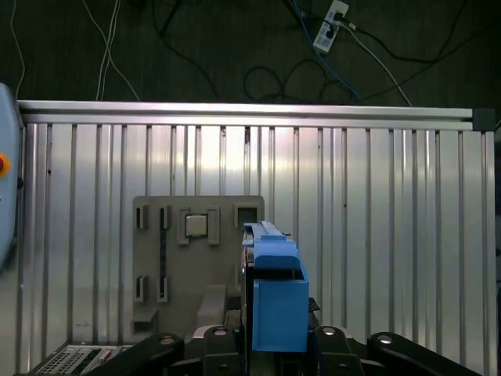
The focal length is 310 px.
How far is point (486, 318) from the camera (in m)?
0.516
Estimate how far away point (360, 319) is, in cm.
50.7
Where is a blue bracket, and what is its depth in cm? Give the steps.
Location: (280, 299)
Opposite edges: (253, 289), (308, 284)
Size in pixels = √((308 − 253)² + (289 − 284)²) = 55 px
Actual size ≈ 2.1 cm
Distance = focal length × actual size ÷ size in pixels = 310 × 2.1 ÷ 55 = 11.8 cm
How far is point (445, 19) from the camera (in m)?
1.429
